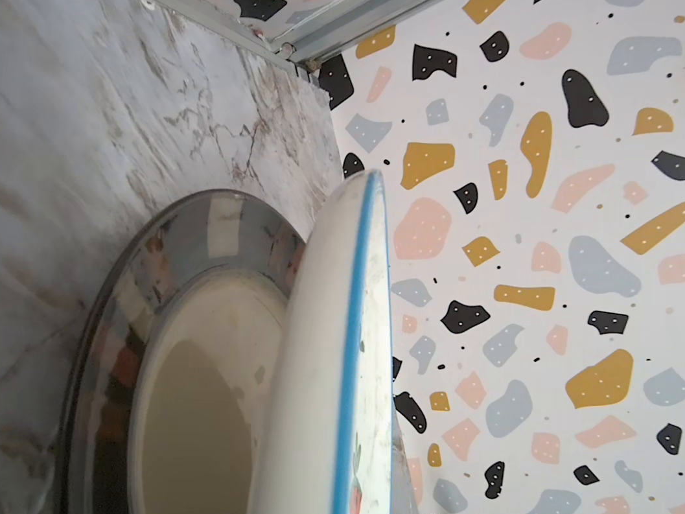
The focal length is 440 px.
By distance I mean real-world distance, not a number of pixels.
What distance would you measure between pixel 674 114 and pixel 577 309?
161 mm

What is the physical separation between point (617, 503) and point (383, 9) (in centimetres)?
49.3

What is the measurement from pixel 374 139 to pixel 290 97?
0.138 m

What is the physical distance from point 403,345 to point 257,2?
1.139ft

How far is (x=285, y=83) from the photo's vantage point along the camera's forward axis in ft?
1.176

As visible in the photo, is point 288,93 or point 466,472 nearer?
point 288,93

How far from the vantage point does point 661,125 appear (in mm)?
414

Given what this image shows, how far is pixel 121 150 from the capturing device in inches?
6.83

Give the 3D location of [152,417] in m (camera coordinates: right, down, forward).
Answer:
(-0.068, 0.054, 0.142)

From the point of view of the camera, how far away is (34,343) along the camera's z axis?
0.120 meters

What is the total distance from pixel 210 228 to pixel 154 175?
1.44 inches

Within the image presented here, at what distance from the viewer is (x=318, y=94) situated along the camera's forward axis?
1.398 feet

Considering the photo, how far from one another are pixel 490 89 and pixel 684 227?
0.190 metres

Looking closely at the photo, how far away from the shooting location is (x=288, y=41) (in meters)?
0.455

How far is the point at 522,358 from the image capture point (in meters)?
0.465

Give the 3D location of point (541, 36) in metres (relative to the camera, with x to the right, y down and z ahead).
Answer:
(0.163, -0.173, 0.428)

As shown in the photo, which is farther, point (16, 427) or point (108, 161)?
point (108, 161)

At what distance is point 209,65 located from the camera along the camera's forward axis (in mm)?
256

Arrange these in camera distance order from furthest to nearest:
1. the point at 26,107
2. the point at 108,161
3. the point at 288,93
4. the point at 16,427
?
the point at 288,93 > the point at 108,161 > the point at 26,107 > the point at 16,427

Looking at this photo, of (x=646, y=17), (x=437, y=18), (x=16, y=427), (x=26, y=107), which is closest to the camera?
(x=16, y=427)

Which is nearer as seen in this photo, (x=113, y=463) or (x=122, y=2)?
(x=113, y=463)

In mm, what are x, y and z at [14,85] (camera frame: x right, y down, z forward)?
(-111, -55, 135)

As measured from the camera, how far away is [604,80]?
16.55 inches
